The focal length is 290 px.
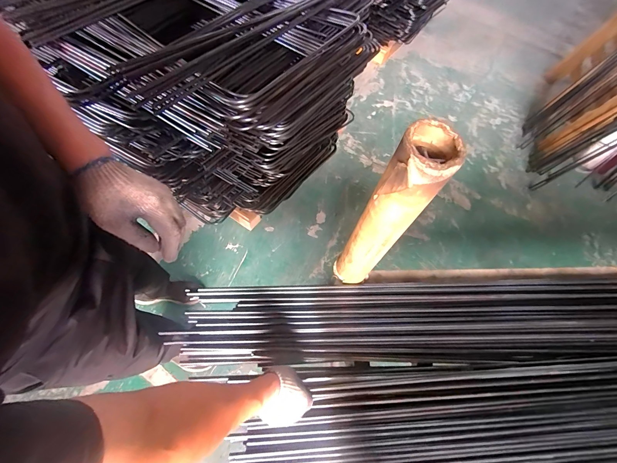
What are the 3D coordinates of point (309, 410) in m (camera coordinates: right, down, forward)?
(0.003, 0.408, 0.673)

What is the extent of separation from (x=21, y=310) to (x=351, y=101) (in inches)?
84.36

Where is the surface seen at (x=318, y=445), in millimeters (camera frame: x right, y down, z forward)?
(21, 465, 641)

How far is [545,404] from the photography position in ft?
2.324

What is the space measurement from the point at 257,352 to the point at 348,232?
964 mm

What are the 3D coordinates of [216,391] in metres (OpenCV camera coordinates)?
(-0.139, 0.242, 0.447)

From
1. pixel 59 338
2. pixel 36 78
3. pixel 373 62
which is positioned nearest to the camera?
pixel 36 78

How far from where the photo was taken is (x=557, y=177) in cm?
181.2

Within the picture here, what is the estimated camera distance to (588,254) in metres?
1.634

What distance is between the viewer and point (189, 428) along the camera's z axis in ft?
1.198

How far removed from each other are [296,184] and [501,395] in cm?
112.9

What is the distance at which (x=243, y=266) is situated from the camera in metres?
1.474

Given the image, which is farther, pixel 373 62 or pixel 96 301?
pixel 373 62

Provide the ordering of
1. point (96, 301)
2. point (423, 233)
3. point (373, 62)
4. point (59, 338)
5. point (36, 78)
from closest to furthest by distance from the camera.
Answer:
1. point (36, 78)
2. point (59, 338)
3. point (96, 301)
4. point (423, 233)
5. point (373, 62)

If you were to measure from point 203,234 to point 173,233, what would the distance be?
119.1 centimetres

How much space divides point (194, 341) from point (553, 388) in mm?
880

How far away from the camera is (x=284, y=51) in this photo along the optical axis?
95.1cm

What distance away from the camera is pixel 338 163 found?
5.999 ft

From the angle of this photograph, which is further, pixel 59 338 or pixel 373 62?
pixel 373 62

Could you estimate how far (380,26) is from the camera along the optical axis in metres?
2.014

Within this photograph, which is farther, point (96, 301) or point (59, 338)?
point (96, 301)

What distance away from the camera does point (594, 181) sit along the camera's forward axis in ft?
6.104

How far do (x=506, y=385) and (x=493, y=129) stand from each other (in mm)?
1920
